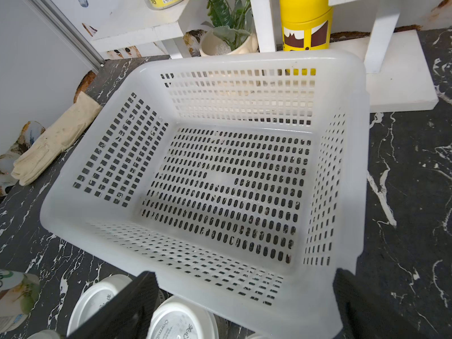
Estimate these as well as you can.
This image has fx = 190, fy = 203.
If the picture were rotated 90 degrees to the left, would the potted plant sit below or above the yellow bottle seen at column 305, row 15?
Below.
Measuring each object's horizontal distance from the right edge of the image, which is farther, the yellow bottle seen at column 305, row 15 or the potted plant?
The potted plant.
